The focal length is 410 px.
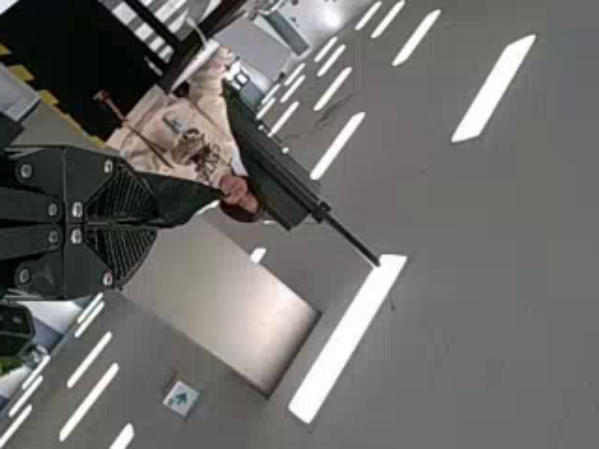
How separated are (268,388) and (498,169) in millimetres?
2157

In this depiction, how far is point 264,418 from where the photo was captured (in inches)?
106.16

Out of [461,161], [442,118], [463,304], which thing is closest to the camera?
[463,304]

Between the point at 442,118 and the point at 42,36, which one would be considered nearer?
the point at 42,36

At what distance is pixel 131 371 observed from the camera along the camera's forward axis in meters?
4.77

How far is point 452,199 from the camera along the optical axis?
2.94 meters

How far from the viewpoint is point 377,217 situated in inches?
138.40

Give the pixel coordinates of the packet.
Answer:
(182, 201)

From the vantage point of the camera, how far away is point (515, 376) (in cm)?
175.9

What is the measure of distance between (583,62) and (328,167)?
108.51 inches

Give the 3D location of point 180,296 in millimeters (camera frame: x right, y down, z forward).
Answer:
(-739, 448, 2489)

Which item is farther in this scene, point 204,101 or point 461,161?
point 461,161

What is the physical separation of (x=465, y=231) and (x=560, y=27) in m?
2.22

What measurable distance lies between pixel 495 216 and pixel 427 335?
0.87 meters

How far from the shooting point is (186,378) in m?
3.79

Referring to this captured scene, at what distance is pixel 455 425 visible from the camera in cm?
179.5

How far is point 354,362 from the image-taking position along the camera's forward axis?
2512 mm

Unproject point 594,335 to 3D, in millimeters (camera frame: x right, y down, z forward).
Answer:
(1182, 448, 1657)
